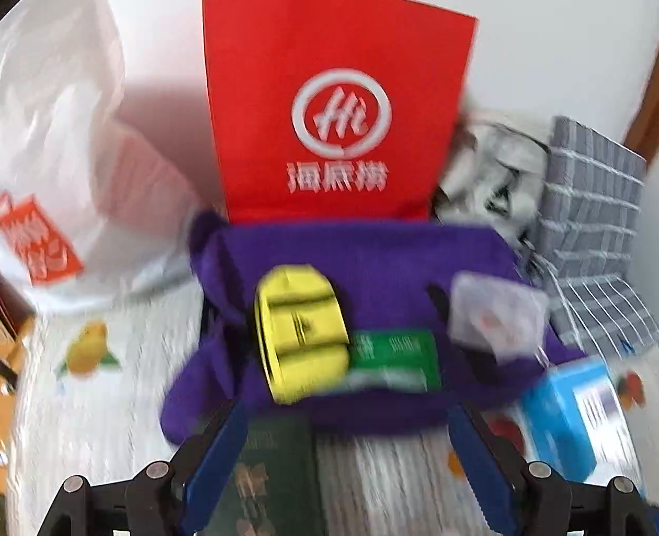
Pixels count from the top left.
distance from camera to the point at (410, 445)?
22.2 cm
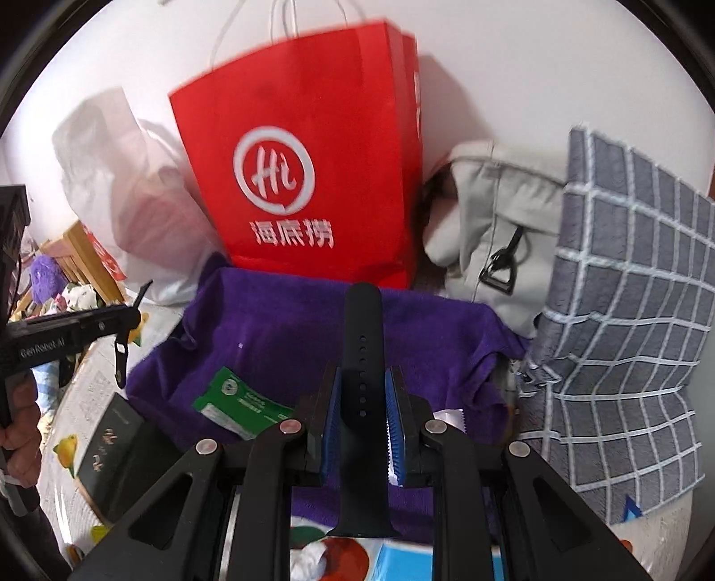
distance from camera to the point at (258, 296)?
30.8 cm
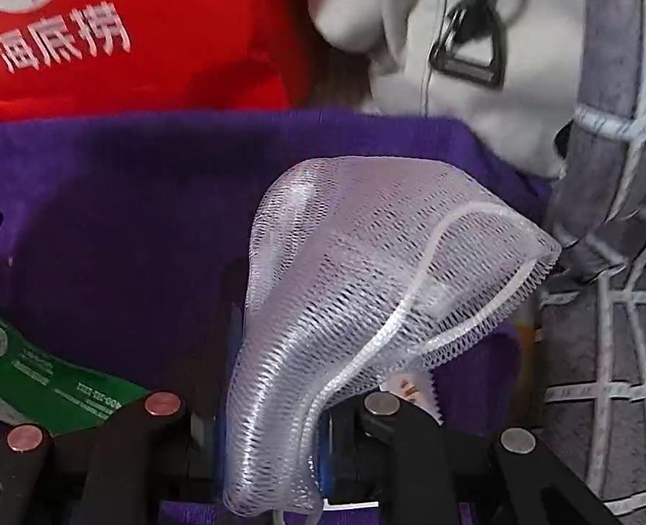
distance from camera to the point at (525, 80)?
16.1 cm
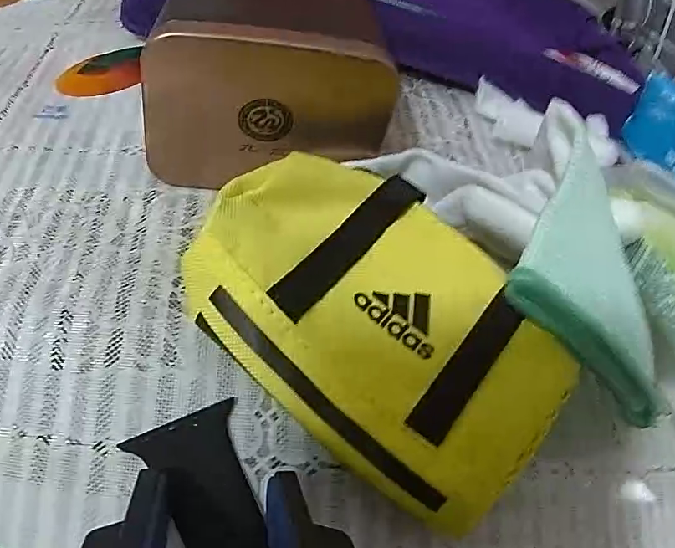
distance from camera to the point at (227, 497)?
11.7 cm
